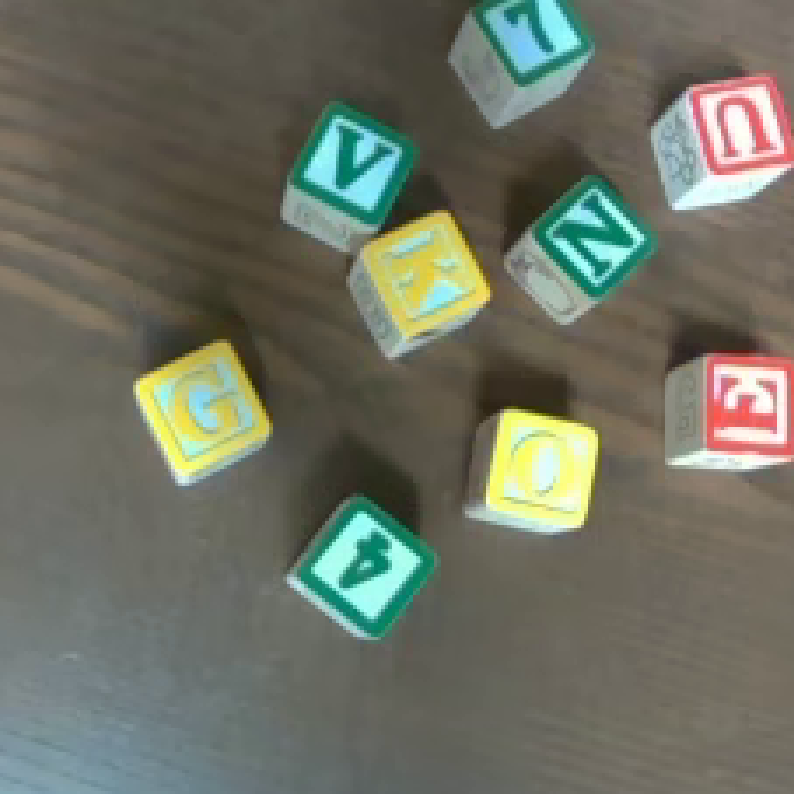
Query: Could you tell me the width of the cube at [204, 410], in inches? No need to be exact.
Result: 1 inch
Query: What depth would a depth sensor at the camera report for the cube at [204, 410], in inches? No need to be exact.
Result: 13 inches
